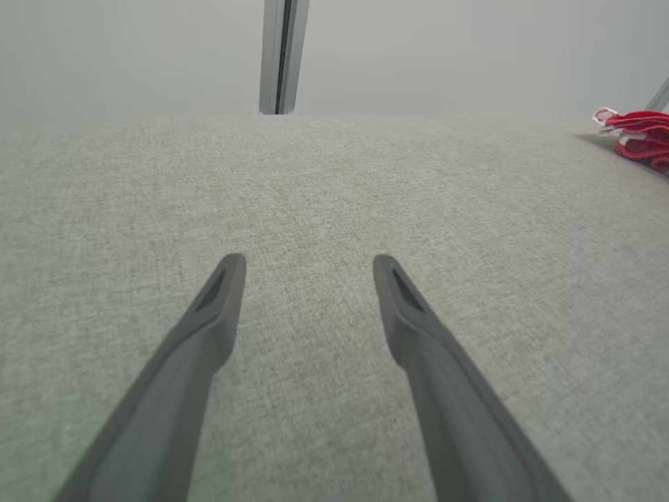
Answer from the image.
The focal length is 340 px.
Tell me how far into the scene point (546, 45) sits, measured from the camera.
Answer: 69.0cm
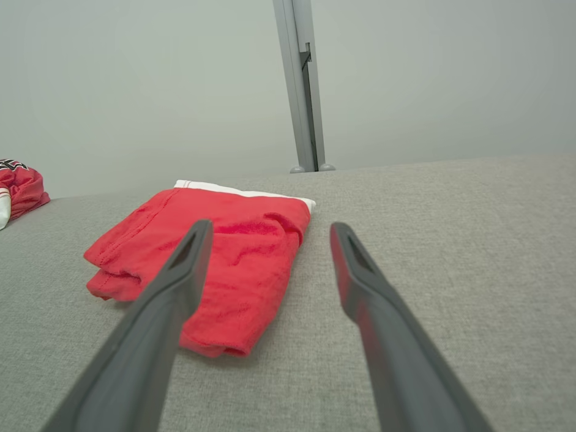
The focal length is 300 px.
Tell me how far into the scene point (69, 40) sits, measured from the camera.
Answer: 62.3cm
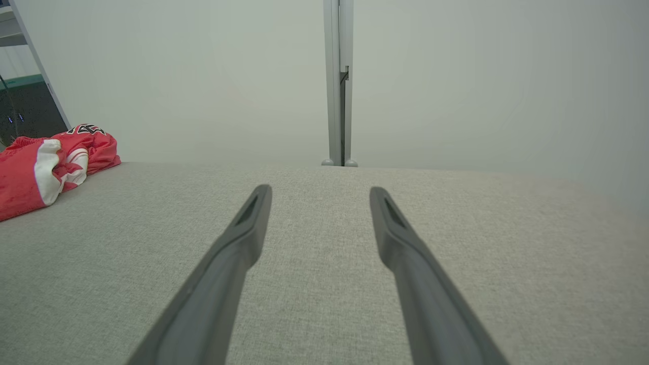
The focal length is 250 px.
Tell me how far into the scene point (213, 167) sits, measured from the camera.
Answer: 46.4cm
